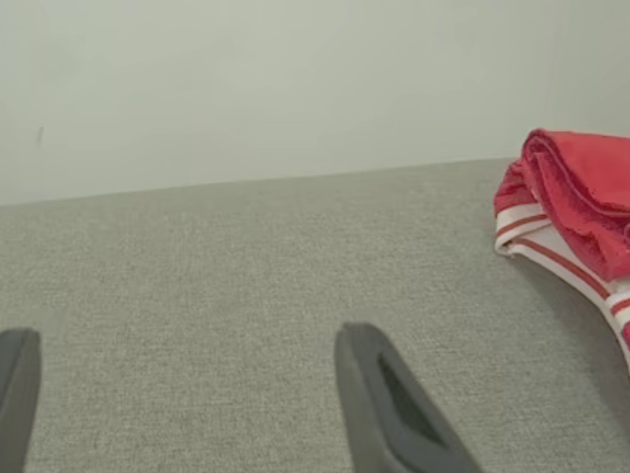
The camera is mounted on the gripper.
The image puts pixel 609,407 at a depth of 10.9 inches.
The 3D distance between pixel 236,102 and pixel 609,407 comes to 17.5 inches.
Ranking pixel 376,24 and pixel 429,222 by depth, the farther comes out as pixel 376,24.
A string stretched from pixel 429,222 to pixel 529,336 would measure 4.7 inches.
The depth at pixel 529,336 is 12.4 inches.
